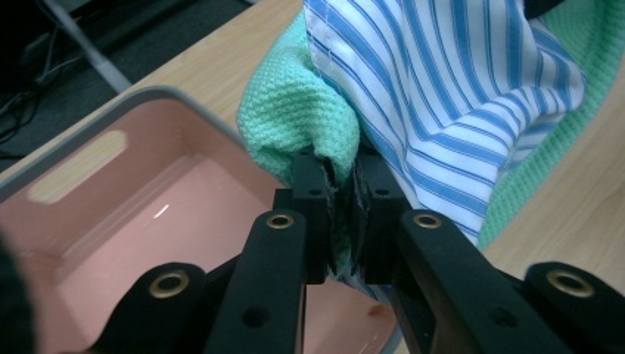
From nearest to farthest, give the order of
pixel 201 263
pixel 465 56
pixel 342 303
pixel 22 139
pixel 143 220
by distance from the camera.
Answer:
pixel 465 56 < pixel 342 303 < pixel 201 263 < pixel 143 220 < pixel 22 139

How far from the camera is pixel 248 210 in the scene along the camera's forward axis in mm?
296

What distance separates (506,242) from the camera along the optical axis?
26.1cm

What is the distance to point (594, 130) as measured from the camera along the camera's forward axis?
1.004 ft

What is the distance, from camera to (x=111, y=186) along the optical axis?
0.951 ft

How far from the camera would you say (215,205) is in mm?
301

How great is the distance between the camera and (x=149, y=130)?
0.29 meters

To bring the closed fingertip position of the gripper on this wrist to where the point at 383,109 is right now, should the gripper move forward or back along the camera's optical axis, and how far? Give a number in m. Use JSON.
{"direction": "back", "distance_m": 0.017}

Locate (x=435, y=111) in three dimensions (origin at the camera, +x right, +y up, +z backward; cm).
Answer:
(4.4, 2.3, -11.3)

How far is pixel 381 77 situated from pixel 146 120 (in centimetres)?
25.2

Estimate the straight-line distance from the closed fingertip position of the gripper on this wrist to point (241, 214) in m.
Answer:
0.20

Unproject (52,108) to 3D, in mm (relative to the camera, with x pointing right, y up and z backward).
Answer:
(-1160, 307, -1413)

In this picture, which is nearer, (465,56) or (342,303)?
(465,56)

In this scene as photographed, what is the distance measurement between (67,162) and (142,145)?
0.06 m

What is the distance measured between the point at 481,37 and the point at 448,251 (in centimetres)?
9.1

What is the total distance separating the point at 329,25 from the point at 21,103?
1.91 m

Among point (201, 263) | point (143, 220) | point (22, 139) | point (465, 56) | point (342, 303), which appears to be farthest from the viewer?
point (22, 139)

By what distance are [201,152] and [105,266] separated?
13.4cm

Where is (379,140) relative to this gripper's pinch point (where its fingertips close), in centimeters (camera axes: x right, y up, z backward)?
(1.0, 1.3, 1.6)

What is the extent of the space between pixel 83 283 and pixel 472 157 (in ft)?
1.05

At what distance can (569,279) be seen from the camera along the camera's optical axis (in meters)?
0.06

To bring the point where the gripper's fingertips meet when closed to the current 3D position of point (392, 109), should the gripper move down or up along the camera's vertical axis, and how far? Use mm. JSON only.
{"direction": "up", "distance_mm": 22}

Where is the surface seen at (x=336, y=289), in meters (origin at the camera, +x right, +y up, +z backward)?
(0.019, -0.089, -0.252)

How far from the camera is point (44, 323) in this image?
233 mm

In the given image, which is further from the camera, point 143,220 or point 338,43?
point 143,220

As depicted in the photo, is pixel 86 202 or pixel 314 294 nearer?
pixel 314 294

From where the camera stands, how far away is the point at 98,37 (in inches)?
63.03
